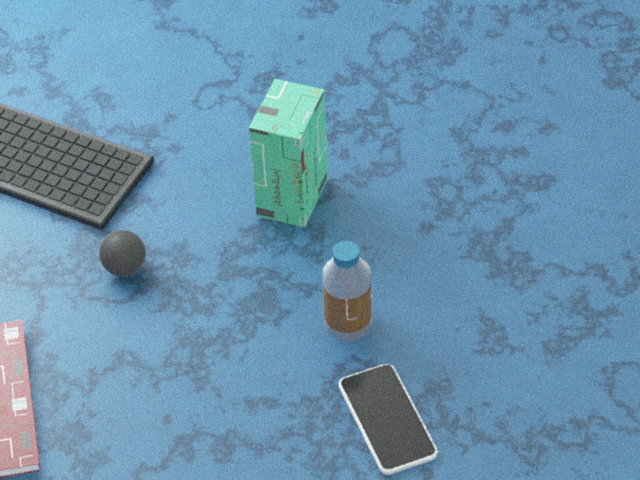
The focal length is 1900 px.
Q: Could you estimate how far the phone near x=387, y=419 is from the camera (metres)? Round it. Just the number.
A: 2.1
Q: What distance separates the bottle near x=347, y=293 from the ball near x=122, y=253 (metres)? Round it. Just the number.
A: 0.3
Q: What's the depth to the box near x=289, y=152 (metres)? Round it. Just the number.
A: 2.3
Q: What's the z-distance of the ball near x=122, y=253 from the camera (metres)? Round it. Just the number.
A: 2.3
Q: Distance from the box near x=289, y=152 to the spot at x=501, y=343 (metres)? Round it. Just the number.
A: 0.3
Q: What distance separates the spot at x=541, y=201 from the camera (metres)? Round it. Just the number.
A: 2.4
Q: how far between the spot at x=26, y=179 and the phone near x=387, y=419
Measure in metres. Round it. Just the number.
A: 0.6
